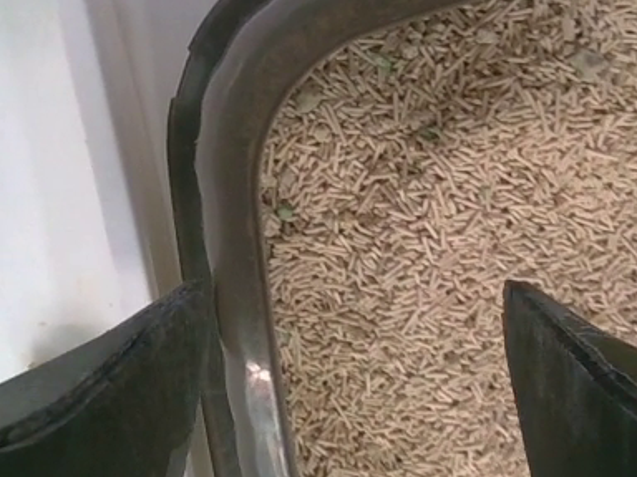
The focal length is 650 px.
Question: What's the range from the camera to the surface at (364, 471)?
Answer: 0.226 meters.

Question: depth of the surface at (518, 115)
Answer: 0.196 meters.

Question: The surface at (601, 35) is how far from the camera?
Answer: 0.193 meters.

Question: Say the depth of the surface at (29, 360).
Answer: 0.267 meters.

